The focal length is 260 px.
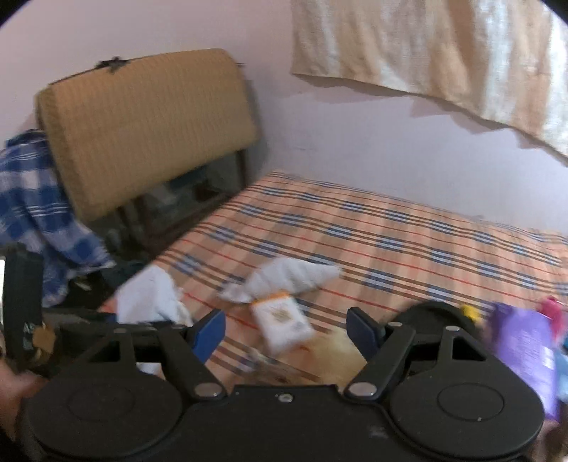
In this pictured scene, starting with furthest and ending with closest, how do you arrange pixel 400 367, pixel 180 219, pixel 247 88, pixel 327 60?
pixel 180 219 → pixel 247 88 → pixel 327 60 → pixel 400 367

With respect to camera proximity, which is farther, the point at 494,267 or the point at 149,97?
the point at 149,97

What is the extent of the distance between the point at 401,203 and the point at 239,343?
463 millimetres

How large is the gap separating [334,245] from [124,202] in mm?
658

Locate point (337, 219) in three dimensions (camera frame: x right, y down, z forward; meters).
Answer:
(0.104, -0.058, 0.521)

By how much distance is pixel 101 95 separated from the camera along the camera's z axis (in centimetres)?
52.7

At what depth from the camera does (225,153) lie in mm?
941

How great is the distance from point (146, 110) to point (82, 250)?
466 millimetres

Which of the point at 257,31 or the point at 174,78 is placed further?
the point at 257,31

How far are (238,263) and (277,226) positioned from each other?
12.2 cm

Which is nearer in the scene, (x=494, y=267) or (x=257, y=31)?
(x=494, y=267)

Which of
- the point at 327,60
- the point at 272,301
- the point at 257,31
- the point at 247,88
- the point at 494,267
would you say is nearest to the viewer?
the point at 272,301

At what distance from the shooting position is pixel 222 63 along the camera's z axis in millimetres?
802

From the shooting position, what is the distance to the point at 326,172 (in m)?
1.136

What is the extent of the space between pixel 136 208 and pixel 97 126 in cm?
34.7

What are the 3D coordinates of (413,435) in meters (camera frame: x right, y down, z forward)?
(0.025, 0.037, 0.038)

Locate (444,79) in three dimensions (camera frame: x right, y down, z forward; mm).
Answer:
(539, -572, 632)

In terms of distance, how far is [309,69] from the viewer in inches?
33.05

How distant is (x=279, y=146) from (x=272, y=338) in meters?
1.058

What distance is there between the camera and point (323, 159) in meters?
1.101

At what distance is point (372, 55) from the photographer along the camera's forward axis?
706 mm

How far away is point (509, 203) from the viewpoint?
74.8 cm

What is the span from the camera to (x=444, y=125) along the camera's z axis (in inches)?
29.88
